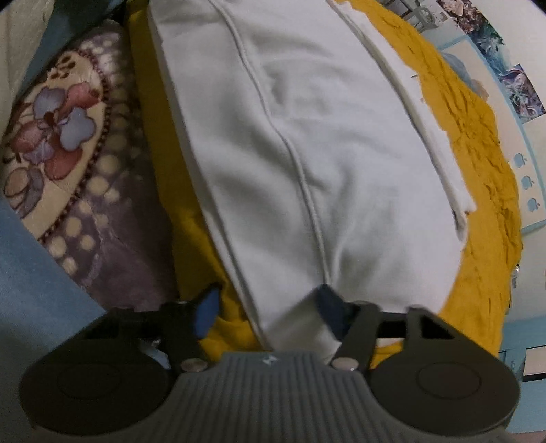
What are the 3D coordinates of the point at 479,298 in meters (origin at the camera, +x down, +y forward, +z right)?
(0.152, 0.380, 0.422)

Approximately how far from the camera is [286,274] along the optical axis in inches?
4.89

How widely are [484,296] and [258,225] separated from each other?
58.1cm

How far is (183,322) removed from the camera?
7.7 centimetres

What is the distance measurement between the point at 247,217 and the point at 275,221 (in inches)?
0.53

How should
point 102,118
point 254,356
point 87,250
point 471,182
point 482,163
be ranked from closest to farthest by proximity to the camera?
point 254,356
point 87,250
point 102,118
point 471,182
point 482,163

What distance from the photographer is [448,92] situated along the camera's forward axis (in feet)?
3.384

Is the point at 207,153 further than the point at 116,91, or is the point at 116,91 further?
the point at 116,91

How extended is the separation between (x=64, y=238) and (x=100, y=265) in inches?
1.40

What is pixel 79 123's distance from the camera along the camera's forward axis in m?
0.163

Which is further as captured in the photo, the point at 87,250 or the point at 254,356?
the point at 87,250

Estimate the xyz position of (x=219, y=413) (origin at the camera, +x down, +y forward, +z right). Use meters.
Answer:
(0.040, 0.042, -0.011)

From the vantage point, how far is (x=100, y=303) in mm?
144

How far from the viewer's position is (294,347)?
0.121m

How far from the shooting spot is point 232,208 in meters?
0.121

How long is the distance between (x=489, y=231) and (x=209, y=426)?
3.103 feet

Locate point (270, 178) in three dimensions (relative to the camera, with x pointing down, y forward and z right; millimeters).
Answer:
(-20, 123, -1)

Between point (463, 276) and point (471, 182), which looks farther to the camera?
point (471, 182)

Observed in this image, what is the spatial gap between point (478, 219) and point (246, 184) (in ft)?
2.337

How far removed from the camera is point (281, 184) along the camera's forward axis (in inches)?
4.86

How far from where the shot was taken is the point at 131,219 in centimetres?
17.5

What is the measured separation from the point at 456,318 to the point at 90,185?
1.343 feet

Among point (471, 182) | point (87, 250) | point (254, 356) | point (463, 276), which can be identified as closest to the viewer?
point (254, 356)
